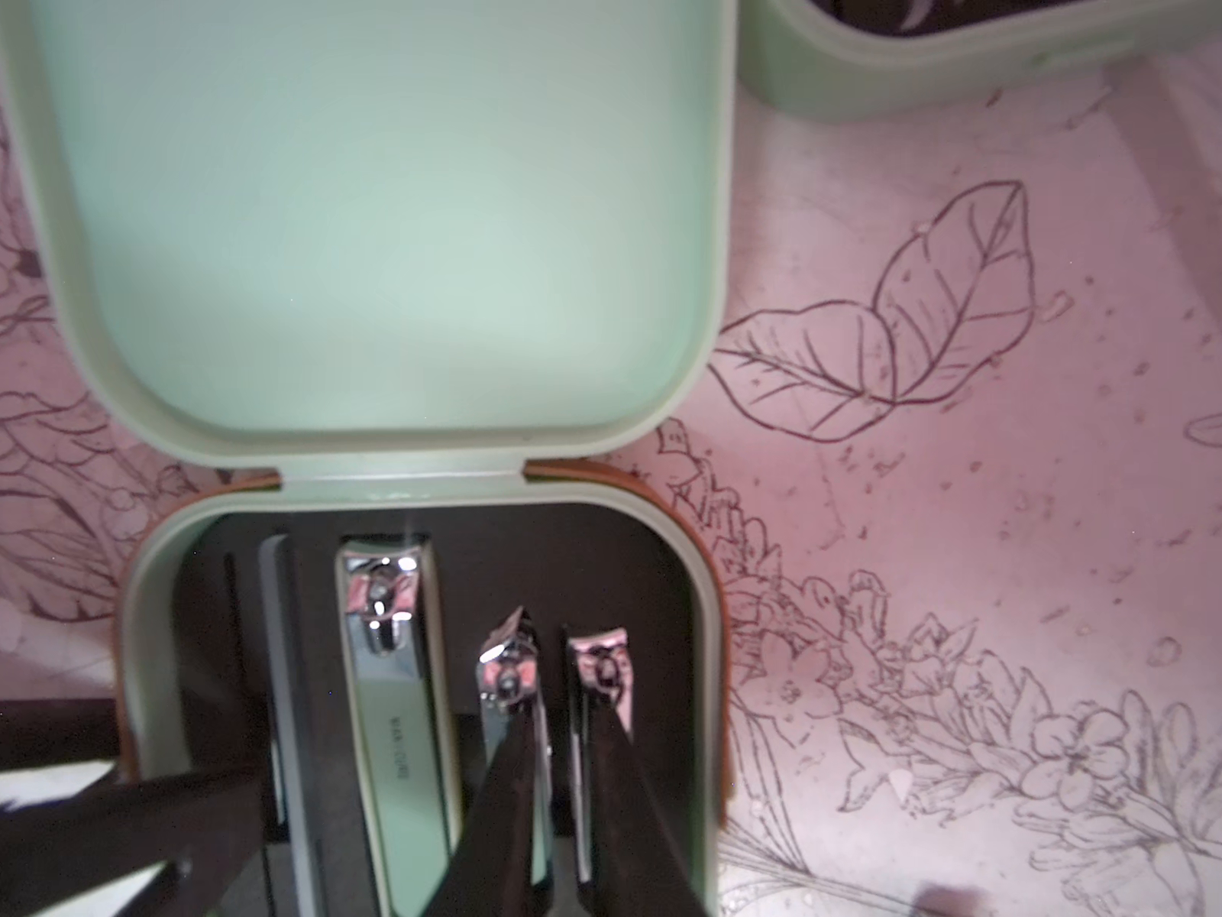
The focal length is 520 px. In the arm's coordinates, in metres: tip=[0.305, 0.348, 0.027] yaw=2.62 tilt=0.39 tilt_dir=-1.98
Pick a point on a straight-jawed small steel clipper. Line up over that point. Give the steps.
Straight-jawed small steel clipper: pixel (600, 660)
Where the gripper would land: (563, 729)
Gap right in the picture ≈ 0.007 m
Gap up in the picture ≈ 0.013 m
Picture right, in the arm's axes = (cos(yaw), sin(yaw)) = (cos(2.62), sin(2.62)) = (-0.867, 0.498)
Picture up, in the arm's axes = (-sin(yaw), cos(yaw)) = (-0.498, -0.867)
Move = gap right × picture right + gap up × picture up = 0.007 × (-0.867, 0.498) + 0.013 × (-0.498, -0.867) = (-0.013, -0.008) m
Goal = tip + move = (0.305, 0.348) + (-0.013, -0.008) = (0.292, 0.340) m
Distance to move = √((-0.013)² + (-0.008)²) = 0.015 m
Lined up to begin with (within 0.02 m)? 0.015 < 0.02, so yes
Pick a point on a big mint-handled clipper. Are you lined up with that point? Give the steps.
Big mint-handled clipper: pixel (393, 714)
Where the gripper would land: (563, 729)
Gap right in the picture ≈ -0.031 m
Gap up in the picture ≈ 0.004 m
Picture right, in the arm's axes = (cos(yaw), sin(yaw)) = (cos(2.62), sin(2.62)) = (-0.867, 0.498)
Picture up, in the arm's axes = (-sin(yaw), cos(yaw)) = (-0.498, -0.867)
Move = gap right × picture right + gap up × picture up = -0.031 × (-0.867, 0.498) + 0.004 × (-0.498, -0.867) = (0.025, -0.019) m
Goal = tip + move = (0.305, 0.348) + (0.025, -0.019) = (0.330, 0.329) m
Distance to move = √(0.025² + (-0.019)²) = 0.031 m
Lined up (within 0.02 m)? 0.031 ≥ 0.02, so no
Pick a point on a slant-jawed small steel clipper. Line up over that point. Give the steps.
Slant-jawed small steel clipper: pixel (510, 660)
Where the gripper would land: (563, 729)
Gap right in the picture ≈ -0.010 m
Gap up in the picture ≈ 0.013 m
Picture right, in the arm's axes = (cos(yaw), sin(yaw)) = (cos(2.62), sin(2.62)) = (-0.867, 0.498)
Picture up, in the arm's axes = (-sin(yaw), cos(yaw)) = (-0.498, -0.867)
Move = gap right × picture right + gap up × picture up = -0.010 × (-0.867, 0.498) + 0.013 × (-0.498, -0.867) = (0.002, -0.016) m
Goal = tip + move = (0.305, 0.348) + (0.002, -0.016) = (0.307, 0.332) m
Distance to move = √(0.002² + (-0.016)²) = 0.016 m
Lined up to begin with (within 0.02 m)? 0.016 < 0.02, so yes
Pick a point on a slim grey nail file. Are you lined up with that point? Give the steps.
Slim grey nail file: pixel (279, 636)
Where the gripper would land: (563, 729)
Gap right in the picture ≈ -0.053 m
Gap up in the picture ≈ 0.018 m
Picture right, in the arm's axes = (cos(yaw), sin(yaw)) = (cos(2.62), sin(2.62)) = (-0.867, 0.498)
Picture up, in the arm's axes = (-sin(yaw), cos(yaw)) = (-0.498, -0.867)
Move = gap right × picture right + gap up × picture up = -0.053 × (-0.867, 0.498) + 0.018 × (-0.498, -0.867) = (0.037, -0.042) m
Goal = tip + move = (0.305, 0.348) + (0.037, -0.042) = (0.342, 0.306) m
Distance to move = √(0.037² + (-0.042)²) = 0.056 m
Lined up (within 0.02 m)? 0.056 ≥ 0.02, so no
